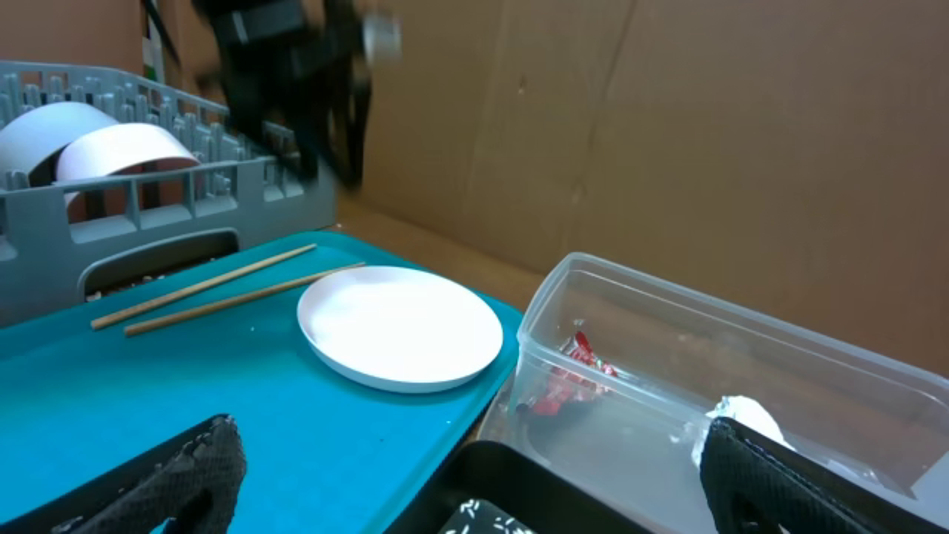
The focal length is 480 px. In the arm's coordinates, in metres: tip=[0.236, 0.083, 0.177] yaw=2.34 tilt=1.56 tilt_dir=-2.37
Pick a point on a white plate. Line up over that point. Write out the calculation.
White plate: pixel (404, 331)
Where the gripper would land: below the picture
Gap right in the picture ≈ -0.025 m
Gap up in the picture ≈ 0.308 m
Picture right, in the arm's axes = (cos(yaw), sin(yaw)) = (cos(2.34), sin(2.34)) = (-0.696, 0.718)
Picture up, in the arm's axes = (-sin(yaw), cos(yaw)) = (-0.718, -0.696)
Move = gap right × picture right + gap up × picture up = -0.025 × (-0.696, 0.718) + 0.308 × (-0.718, -0.696) = (-0.204, -0.232) m
New position = tip + move = (0.236, 0.083) + (-0.204, -0.232) = (0.032, -0.149) m
Distance to move = √((-0.204)² + (-0.232)²) = 0.309 m
Lined up before moving (within 0.02 m)? 0.309 ≥ 0.02, so no
